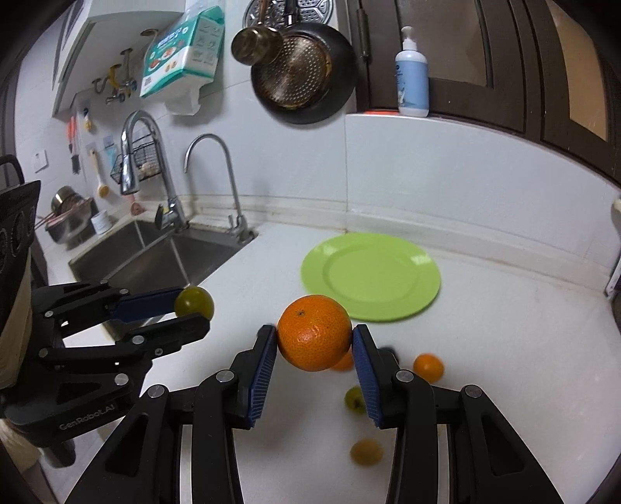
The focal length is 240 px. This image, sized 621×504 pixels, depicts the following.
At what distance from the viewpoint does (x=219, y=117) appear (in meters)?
0.480

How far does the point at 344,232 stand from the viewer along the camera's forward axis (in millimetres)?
503

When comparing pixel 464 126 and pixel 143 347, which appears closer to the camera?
pixel 143 347

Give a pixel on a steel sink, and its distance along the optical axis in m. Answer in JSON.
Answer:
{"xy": [155, 256], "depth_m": 0.557}

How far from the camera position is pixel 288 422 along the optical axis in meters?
0.196

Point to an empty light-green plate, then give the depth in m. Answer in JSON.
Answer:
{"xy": [371, 277], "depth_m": 0.365}

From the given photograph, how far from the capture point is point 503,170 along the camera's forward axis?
29.7cm

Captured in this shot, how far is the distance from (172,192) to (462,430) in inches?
29.00

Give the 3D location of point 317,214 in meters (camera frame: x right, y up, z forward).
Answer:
(0.007, 0.113, 0.514)

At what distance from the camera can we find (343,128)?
1.294ft

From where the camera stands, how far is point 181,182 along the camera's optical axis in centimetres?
67.1

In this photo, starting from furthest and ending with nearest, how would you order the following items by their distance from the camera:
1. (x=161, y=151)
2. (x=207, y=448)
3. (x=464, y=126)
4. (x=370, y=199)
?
(x=161, y=151) > (x=370, y=199) > (x=464, y=126) > (x=207, y=448)

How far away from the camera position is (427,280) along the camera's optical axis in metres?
0.333

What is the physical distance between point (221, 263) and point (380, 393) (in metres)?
0.446

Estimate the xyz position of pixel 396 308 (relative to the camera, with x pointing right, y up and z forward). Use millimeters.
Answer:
(107, -54, 295)

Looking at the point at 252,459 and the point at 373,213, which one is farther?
the point at 373,213

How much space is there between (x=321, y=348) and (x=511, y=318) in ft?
1.097

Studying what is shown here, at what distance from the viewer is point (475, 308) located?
291 mm

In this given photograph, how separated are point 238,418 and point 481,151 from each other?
464 millimetres
